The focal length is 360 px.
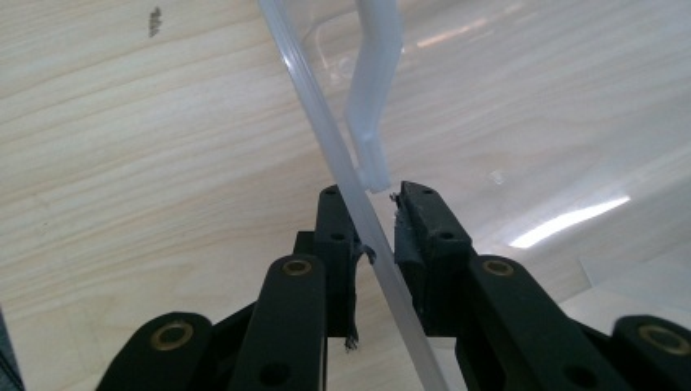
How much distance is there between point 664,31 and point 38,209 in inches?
12.95

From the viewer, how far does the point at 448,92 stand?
179 millimetres

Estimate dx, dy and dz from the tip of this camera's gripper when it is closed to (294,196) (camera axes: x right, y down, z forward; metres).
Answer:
(-0.035, -0.007, 0.058)

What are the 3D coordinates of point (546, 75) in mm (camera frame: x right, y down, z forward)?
(104, -62, 182)

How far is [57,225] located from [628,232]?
0.916ft

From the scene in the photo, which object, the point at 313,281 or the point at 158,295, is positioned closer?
the point at 313,281

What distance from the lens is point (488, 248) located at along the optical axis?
0.567 ft

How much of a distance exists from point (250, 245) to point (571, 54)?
0.191 metres

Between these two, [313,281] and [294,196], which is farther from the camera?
[294,196]

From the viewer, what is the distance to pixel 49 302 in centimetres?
16.4

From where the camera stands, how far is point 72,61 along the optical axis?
0.568ft

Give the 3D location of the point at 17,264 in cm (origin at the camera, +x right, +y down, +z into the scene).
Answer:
(-15.4, 3.2, 16.5)

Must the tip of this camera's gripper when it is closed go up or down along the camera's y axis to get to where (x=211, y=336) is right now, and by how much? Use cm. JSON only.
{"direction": "down", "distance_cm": 1.6}

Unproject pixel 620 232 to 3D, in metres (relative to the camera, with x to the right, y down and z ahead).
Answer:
(0.138, 0.018, 0.176)

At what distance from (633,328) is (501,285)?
2.1 cm

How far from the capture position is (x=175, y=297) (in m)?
0.166

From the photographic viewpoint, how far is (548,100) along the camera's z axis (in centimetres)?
18.1

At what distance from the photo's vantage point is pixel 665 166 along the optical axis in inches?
7.09

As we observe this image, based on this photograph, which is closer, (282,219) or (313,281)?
(313,281)

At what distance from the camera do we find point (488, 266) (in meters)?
0.076

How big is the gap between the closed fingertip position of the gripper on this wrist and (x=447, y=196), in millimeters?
73

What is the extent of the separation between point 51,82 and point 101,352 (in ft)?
0.435

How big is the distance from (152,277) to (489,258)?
0.153 meters

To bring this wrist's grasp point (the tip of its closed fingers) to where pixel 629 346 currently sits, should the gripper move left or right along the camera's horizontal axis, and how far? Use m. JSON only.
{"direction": "right", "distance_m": 0.037}

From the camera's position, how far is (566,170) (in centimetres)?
17.8
